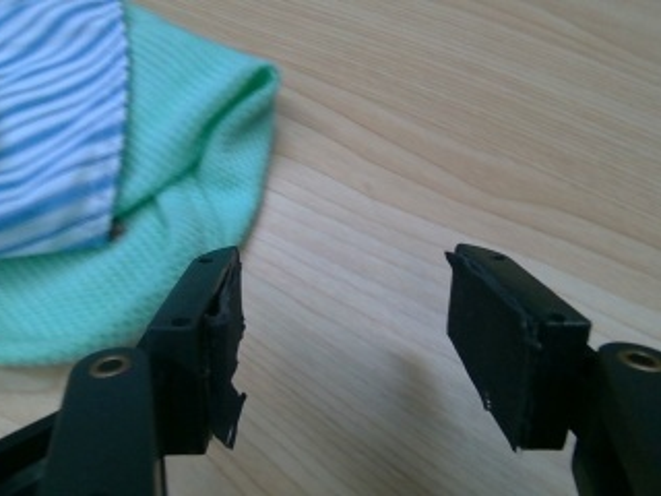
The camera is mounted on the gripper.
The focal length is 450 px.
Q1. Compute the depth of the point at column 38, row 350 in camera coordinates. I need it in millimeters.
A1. Approximately 116 mm.

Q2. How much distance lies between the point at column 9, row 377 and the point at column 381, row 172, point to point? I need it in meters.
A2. Approximately 0.128 m.

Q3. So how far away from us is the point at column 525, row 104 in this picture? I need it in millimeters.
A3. Approximately 175 mm.

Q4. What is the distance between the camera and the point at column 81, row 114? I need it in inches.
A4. Approximately 5.7 in.

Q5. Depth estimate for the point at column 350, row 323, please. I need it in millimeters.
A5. Approximately 128 mm.

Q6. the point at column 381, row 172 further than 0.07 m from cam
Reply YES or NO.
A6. YES.

